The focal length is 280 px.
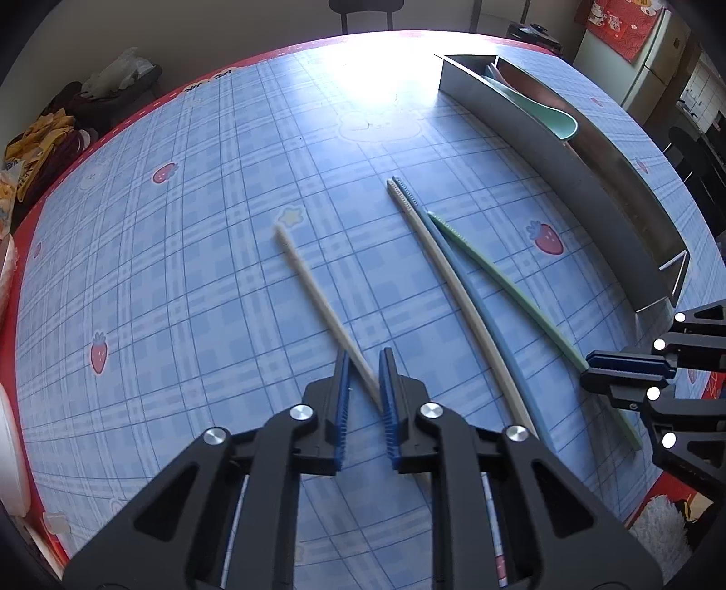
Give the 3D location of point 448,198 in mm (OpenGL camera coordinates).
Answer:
(55, 60, -167)

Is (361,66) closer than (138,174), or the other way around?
(138,174)

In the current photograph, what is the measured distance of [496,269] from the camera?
14.3cm

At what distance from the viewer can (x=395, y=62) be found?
0.248 meters

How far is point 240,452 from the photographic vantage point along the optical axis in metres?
0.065

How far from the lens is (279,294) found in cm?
14.5

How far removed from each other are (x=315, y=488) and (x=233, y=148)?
24.2 centimetres

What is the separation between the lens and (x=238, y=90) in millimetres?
232

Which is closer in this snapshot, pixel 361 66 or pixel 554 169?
pixel 554 169

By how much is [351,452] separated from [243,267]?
0.376ft

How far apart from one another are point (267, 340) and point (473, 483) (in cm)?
11.5

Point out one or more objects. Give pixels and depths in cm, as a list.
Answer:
- blue chopstick (489, 319): 13.4 cm
- beige chopstick (313, 290): 14.5 cm

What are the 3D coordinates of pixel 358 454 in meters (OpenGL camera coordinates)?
(-0.002, -0.076, -0.115)

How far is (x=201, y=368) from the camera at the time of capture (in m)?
0.130

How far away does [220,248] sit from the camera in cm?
15.6

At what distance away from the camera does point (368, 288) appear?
14.5 cm

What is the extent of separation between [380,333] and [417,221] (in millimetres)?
68

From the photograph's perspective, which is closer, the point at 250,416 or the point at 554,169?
the point at 250,416
